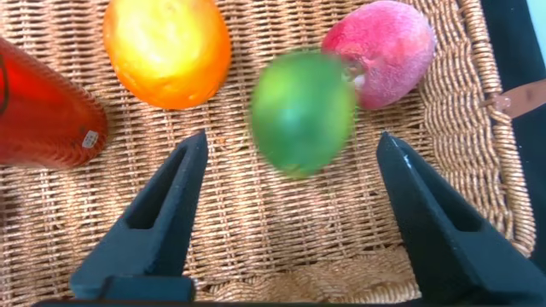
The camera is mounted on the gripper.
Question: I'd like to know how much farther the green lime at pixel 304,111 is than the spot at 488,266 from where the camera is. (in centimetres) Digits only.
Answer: 8.4

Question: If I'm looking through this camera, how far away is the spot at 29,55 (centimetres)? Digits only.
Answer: 12.8

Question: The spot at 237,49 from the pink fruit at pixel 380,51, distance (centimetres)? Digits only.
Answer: 10.4

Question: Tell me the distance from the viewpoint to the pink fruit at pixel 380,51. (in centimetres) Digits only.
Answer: 17.1

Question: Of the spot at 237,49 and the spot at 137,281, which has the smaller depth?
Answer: spot at 137,281

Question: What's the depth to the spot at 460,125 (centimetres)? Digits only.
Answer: 19.8

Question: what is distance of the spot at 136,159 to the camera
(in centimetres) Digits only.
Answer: 19.6

